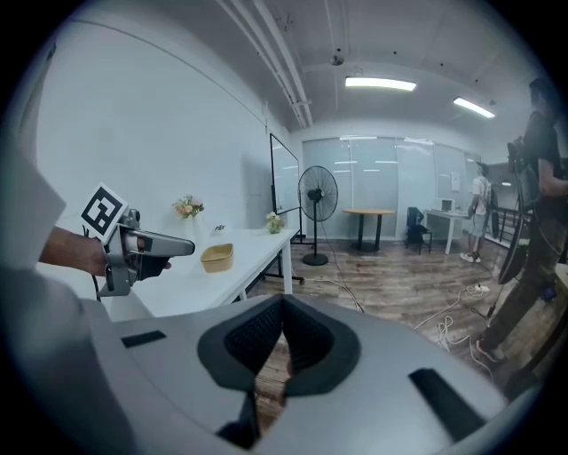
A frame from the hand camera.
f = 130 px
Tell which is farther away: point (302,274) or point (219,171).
Point (302,274)
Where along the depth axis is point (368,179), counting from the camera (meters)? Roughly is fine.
2.7 metres
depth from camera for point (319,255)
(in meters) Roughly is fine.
2.2 metres
